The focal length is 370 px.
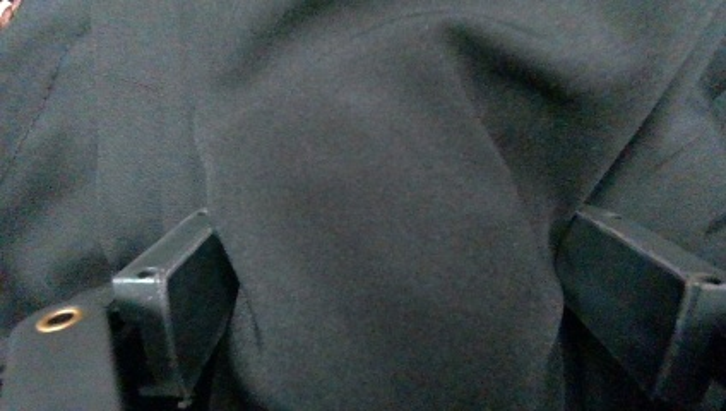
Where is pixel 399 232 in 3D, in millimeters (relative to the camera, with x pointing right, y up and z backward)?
(7, -5, -70)

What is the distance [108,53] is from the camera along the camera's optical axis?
0.106m

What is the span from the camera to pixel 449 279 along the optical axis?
6.9 cm

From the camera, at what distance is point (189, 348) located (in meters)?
0.068

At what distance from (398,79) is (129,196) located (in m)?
0.077

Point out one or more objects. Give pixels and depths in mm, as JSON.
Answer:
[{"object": "cloth", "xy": [377, 223], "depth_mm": 70}]

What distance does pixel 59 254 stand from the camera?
10.7 cm

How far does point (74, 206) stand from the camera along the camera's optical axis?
0.111 meters

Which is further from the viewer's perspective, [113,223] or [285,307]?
[113,223]

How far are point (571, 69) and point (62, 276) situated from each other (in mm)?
141

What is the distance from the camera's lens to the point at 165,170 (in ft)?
0.327

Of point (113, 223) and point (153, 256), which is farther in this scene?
point (113, 223)

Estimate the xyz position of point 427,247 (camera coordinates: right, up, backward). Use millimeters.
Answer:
(12, -8, -70)

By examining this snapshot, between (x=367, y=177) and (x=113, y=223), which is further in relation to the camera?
(x=113, y=223)

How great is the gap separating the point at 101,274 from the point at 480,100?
0.111 metres

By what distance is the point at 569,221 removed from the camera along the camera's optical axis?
0.280 ft

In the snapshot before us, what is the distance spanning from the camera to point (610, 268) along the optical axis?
0.075 m

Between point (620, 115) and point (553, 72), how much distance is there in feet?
0.062
